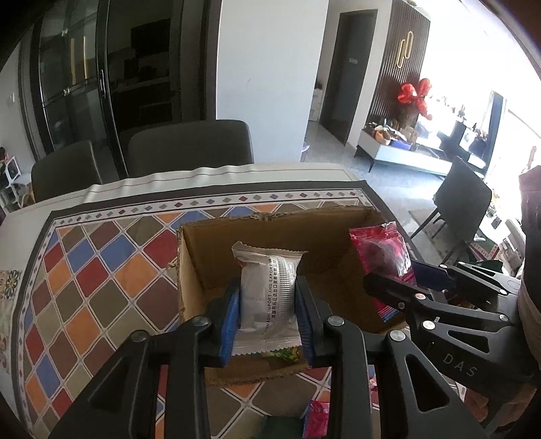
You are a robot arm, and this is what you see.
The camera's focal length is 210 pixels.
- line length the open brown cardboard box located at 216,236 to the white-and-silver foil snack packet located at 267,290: 11.7 centimeters
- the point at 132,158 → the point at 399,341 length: 65.0 centimeters
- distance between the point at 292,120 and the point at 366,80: 158.7 centimeters
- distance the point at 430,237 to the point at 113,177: 281.7 centimeters
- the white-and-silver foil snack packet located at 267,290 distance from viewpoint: 10.8 centimeters
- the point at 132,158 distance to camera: 47.5 centimeters
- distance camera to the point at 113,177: 127.0 centimeters
